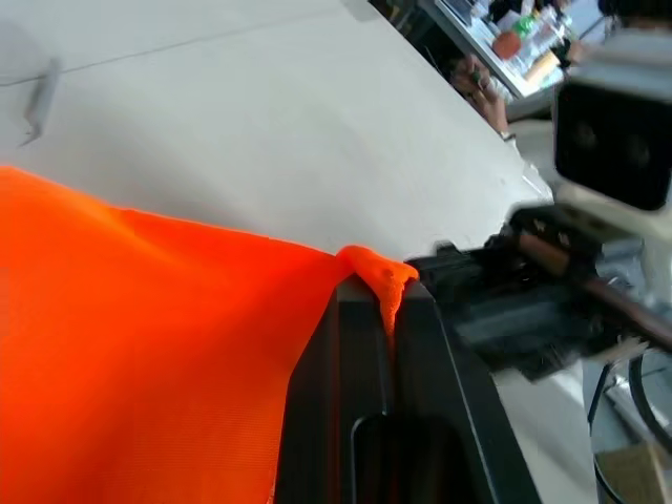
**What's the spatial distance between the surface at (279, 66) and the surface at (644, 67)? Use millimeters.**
The straight-line distance between the surface at (279, 66) and the surface at (644, 67) is 256 mm.

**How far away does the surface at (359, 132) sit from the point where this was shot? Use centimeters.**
From the viewpoint of this photo, the surface at (359, 132) is 33.6 cm away.

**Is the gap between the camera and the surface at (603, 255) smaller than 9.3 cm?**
no

